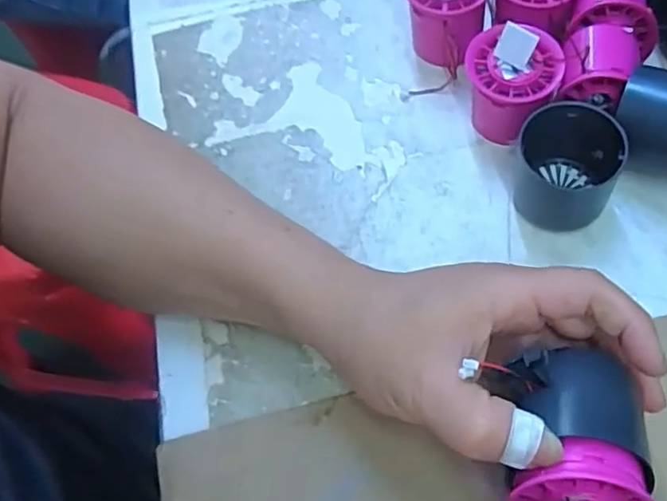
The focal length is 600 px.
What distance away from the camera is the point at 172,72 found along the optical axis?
438mm

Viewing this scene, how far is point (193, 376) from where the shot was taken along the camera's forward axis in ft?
1.11

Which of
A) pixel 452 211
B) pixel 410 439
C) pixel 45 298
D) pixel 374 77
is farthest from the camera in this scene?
pixel 45 298

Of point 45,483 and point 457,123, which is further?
point 457,123

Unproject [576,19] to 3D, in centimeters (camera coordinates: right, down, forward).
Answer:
(14.6, -13.9, 34.7)

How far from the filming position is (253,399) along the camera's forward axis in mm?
324

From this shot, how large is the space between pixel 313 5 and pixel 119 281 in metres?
0.24

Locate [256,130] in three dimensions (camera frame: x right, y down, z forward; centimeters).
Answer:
(-4.6, -7.6, 40.5)

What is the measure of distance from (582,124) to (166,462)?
281 millimetres

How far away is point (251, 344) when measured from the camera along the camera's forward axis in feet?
1.12

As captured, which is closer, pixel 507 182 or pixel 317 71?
pixel 507 182

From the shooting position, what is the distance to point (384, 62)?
41.3 cm

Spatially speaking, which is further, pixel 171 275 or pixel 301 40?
pixel 301 40

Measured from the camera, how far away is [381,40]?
0.42 metres

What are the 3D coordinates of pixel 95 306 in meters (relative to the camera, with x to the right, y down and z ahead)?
(-0.255, 0.064, 0.737)

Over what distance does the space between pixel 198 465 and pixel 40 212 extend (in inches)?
5.66

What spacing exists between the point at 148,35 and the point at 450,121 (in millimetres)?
224

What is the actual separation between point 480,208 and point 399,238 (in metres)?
0.05

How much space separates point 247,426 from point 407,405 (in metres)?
0.11

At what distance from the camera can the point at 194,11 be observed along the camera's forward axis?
0.46m

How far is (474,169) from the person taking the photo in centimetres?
36.7

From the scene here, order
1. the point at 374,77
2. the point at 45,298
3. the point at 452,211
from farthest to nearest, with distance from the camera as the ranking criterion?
the point at 45,298 > the point at 374,77 > the point at 452,211

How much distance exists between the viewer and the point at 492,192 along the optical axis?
1.167ft
